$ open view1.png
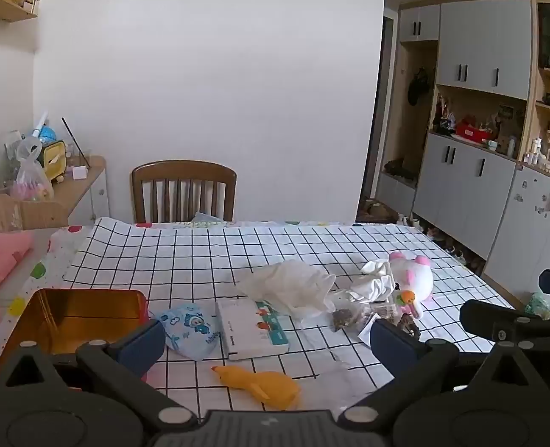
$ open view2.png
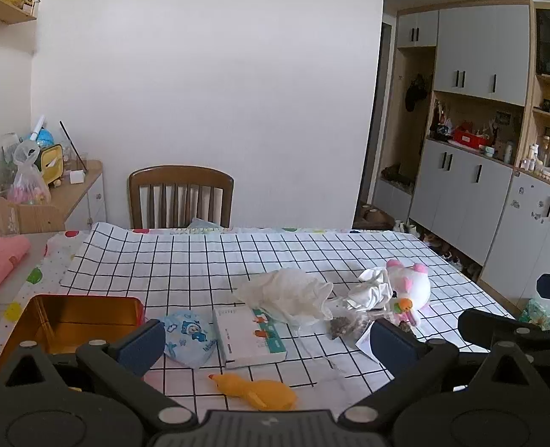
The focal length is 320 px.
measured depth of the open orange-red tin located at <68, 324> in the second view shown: 396 mm.
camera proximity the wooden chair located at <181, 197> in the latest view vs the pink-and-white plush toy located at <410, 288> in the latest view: The pink-and-white plush toy.
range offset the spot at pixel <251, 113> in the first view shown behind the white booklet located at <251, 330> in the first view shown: 944 mm.
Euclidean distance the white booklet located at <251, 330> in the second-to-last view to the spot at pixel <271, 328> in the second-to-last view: 30 mm.
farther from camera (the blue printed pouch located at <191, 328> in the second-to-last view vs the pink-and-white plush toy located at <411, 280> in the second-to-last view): The pink-and-white plush toy.
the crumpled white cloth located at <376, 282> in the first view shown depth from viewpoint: 506 mm.
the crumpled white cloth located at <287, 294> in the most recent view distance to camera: 477 mm.
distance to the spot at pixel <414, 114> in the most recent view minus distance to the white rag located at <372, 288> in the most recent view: 2525 mm.
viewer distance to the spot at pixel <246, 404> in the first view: 334 mm.
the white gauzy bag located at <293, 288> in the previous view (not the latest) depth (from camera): 478 mm.
